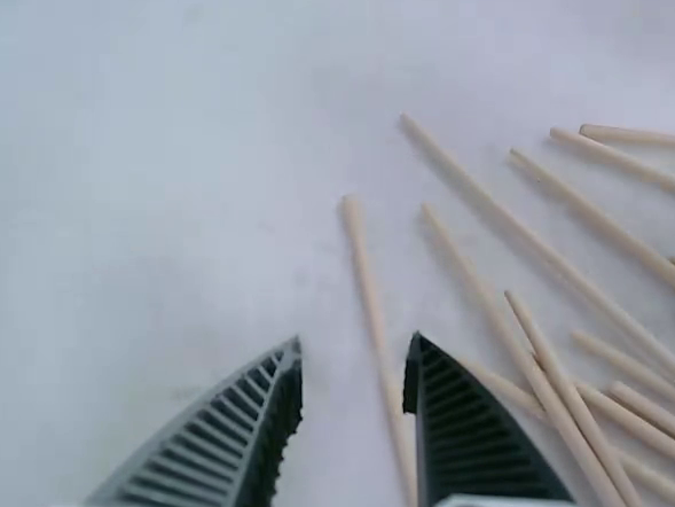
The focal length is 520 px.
Along the camera's viewing axis, pixel (417, 267) is 0.187 meters out.
The z-distance from the camera to pixel (533, 135) is 0.200 meters.
The depth at pixel (92, 311) is 0.199 meters.
Pixel (398, 404) lies at roughly 0.171 meters from the camera.
The depth of pixel (456, 281) is 0.183 meters.
